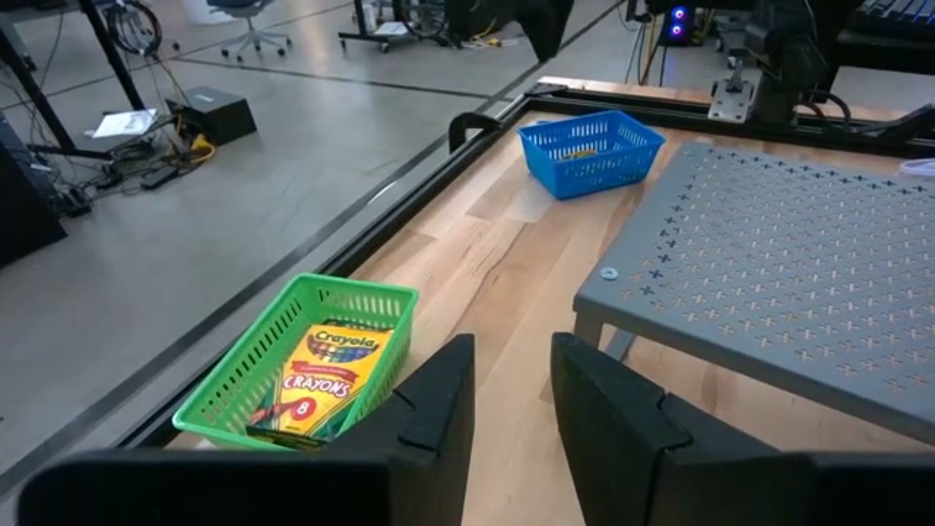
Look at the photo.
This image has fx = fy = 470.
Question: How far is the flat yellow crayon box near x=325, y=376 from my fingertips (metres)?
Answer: Around 0.27 metres to the flat yellow crayon box near x=325, y=376.

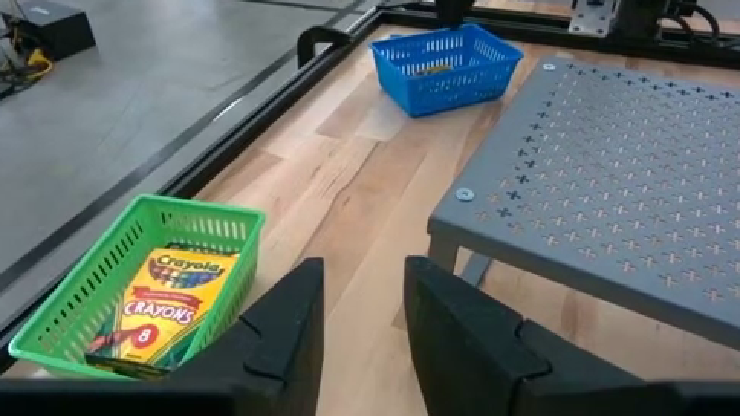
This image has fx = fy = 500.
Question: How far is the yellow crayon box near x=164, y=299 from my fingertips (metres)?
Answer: Around 0.27 metres to the yellow crayon box near x=164, y=299.

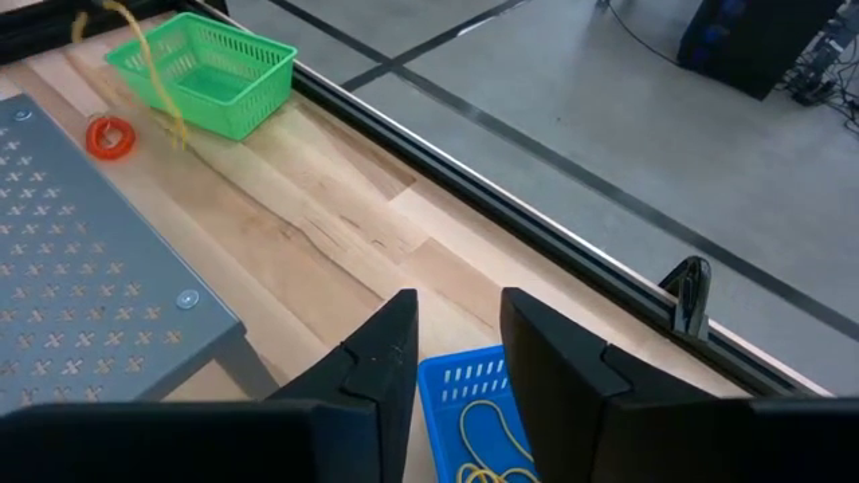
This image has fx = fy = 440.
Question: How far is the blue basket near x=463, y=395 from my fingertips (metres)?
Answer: Around 0.21 metres to the blue basket near x=463, y=395.

